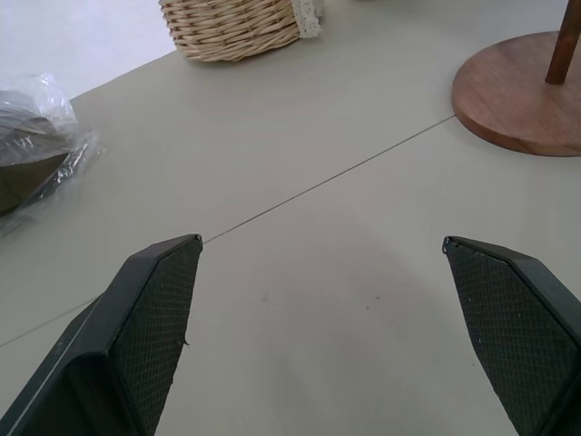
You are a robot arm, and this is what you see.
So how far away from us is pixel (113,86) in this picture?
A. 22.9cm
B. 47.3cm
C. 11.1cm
B
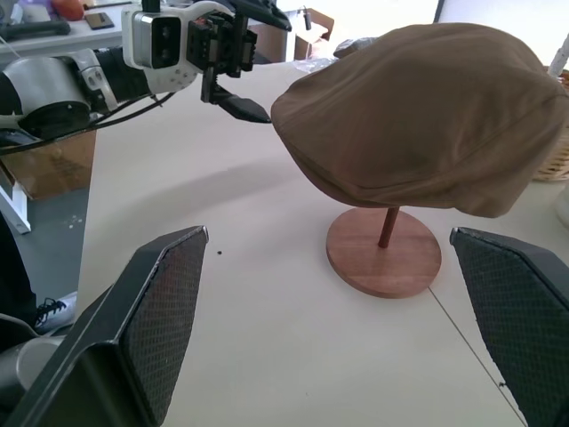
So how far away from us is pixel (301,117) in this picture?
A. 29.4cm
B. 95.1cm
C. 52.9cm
A
